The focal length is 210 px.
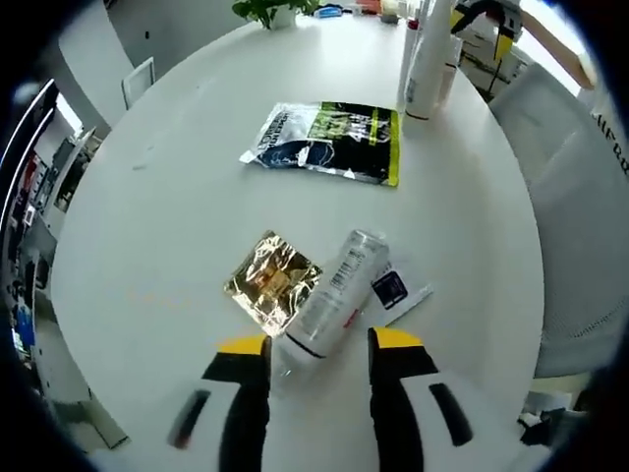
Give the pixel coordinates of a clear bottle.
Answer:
(331, 297)

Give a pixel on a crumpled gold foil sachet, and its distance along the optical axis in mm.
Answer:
(271, 280), 154 mm

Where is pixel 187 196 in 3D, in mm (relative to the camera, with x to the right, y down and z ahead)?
(-148, -44, 197)

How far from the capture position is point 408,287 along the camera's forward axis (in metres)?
0.142

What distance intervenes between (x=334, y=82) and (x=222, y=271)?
0.303m

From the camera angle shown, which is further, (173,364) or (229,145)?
(229,145)

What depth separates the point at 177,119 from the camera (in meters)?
0.279

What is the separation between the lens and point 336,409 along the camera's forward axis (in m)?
0.112

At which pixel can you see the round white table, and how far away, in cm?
[158, 197], 20.5 cm

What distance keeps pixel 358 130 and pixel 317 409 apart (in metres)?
0.261

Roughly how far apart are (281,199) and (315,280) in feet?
0.258

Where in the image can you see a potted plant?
(269, 10)

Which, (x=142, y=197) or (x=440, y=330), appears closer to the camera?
(x=440, y=330)

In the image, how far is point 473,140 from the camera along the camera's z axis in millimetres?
194

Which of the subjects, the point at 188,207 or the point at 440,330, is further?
the point at 188,207

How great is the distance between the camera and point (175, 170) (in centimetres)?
21.8

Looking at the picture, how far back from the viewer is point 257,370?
2.78 inches

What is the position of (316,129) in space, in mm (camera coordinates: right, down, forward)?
(-2, -117, 208)

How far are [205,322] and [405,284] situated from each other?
0.164m

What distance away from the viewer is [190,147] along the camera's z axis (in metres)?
0.232

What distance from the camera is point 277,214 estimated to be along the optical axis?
0.175 m
